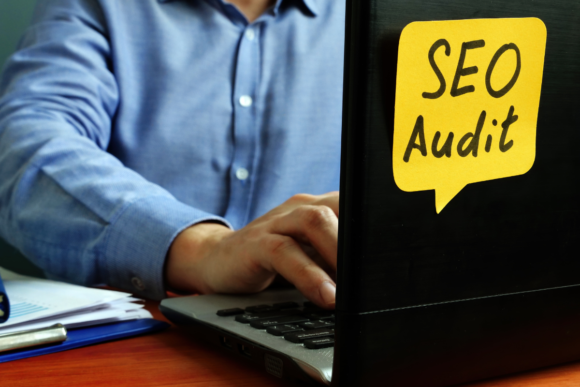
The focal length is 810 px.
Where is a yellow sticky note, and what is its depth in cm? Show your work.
Position in the image: (466, 102)
Edge pixels: (436, 209), (502, 19)
Apparent span = sqrt((502 - 436)^2 + (209 - 19)^2) = 201 px
Actual span ≈ 9.6 cm
Depth = focal length * actual span / apparent span = 810 * 9.6 / 201 = 38.7 cm
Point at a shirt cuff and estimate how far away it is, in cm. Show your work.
Position in the image: (146, 243)
Edge pixels: (111, 285), (180, 202)
Apparent span = sqrt((180 - 111)^2 + (285 - 202)^2) = 108 px
Actual span ≈ 8.9 cm
Depth = focal length * actual span / apparent span = 810 * 8.9 / 108 = 66.8 cm
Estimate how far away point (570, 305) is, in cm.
42.7
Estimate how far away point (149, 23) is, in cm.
94.0
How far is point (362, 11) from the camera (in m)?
0.358
